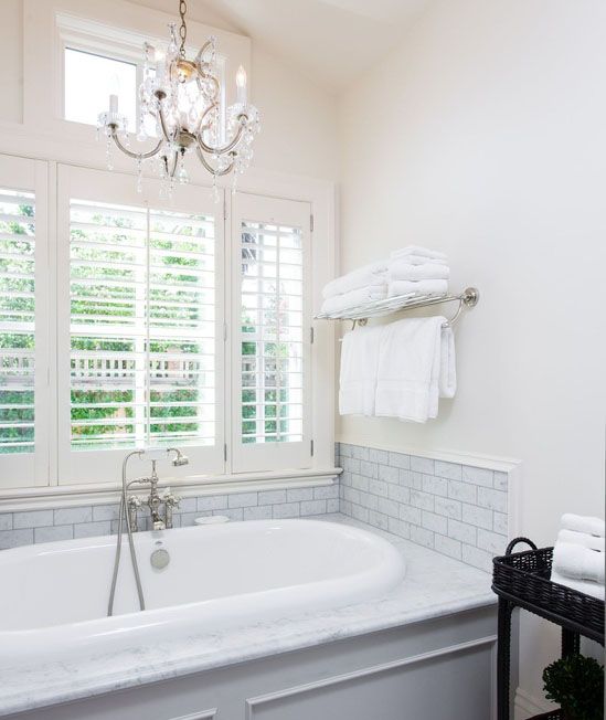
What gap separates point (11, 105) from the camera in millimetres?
2363

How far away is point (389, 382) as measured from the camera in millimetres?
2285

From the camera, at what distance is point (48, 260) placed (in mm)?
2385

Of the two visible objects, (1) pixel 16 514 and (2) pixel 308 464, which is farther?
(2) pixel 308 464

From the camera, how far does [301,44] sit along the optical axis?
109 inches

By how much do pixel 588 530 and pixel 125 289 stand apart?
2039 millimetres

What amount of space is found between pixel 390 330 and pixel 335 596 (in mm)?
1093

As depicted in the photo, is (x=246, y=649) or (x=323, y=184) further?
(x=323, y=184)

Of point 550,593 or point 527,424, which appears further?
point 527,424

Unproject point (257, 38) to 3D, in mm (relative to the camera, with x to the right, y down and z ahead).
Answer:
(-231, -1643, 2818)

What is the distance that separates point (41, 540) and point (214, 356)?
3.61 feet

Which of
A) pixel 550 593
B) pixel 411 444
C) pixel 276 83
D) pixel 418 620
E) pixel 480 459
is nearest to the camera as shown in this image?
pixel 550 593

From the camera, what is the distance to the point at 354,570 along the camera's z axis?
88.0 inches

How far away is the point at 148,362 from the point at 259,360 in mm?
565

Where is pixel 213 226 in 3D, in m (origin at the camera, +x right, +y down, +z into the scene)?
(-0.44, -0.65, 2.72)

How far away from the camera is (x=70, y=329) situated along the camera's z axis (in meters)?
2.41

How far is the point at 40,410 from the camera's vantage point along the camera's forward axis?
2.35 m

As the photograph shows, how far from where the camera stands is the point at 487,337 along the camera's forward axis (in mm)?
2055

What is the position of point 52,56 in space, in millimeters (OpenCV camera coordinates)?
(-1094, -1322, 2408)

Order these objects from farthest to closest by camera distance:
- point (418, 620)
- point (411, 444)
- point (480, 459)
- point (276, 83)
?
point (276, 83), point (411, 444), point (480, 459), point (418, 620)

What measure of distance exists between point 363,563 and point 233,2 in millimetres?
2621

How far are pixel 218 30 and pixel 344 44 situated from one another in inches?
25.2

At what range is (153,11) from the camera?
2.60m
